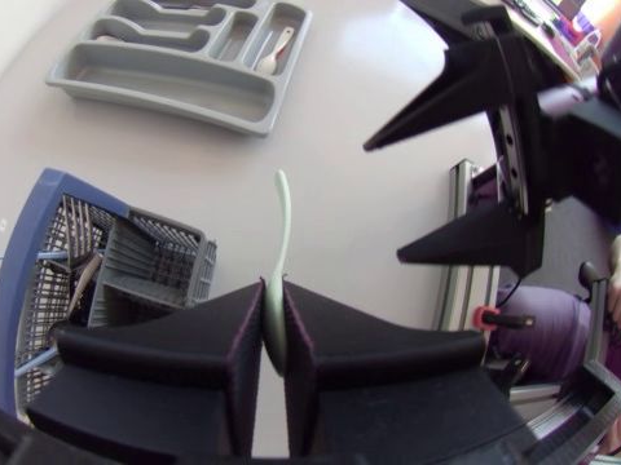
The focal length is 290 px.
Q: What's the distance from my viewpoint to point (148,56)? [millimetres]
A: 308
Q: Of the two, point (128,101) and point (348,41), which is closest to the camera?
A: point (128,101)
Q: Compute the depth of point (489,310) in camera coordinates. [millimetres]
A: 319
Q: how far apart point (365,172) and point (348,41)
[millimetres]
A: 259
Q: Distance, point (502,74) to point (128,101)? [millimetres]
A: 402
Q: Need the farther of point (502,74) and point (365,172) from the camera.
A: point (365,172)
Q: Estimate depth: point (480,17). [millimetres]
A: 100
